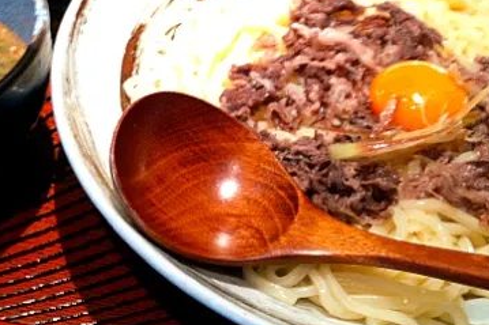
quick q: the sliced beef @ (x=343, y=105) under 31 centimeters from the cam? Return a boolean. -> false
Is the spot at (x=269, y=186) further away from the camera than the spot at (x=121, y=21)? Return a boolean. -> false
From where this photo was taken, how far away is the raw egg yolk? Roughly is fine. -> 40 centimeters
What depth does the camera see the spot at (x=259, y=208) at? Roughly is fine. -> 36 centimeters
how far is the raw egg yolk @ (x=417, y=94) from the sliced beef @ (x=343, y=105) in real life
Roughly is fine. -> 3 centimeters
Checking: how far is the spot at (x=402, y=87) from my camera right now? Roughly is fine. -> 41 centimeters
How far from the spot at (x=121, y=21) is the spot at (x=259, y=208)? Roughly is fine. -> 10 centimeters
